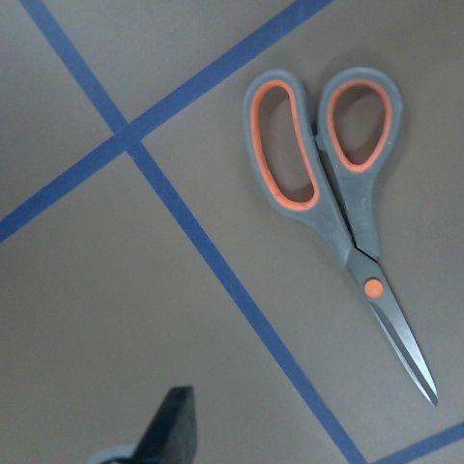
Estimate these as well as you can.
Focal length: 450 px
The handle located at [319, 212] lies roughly 3.8 inches from the fingertips.
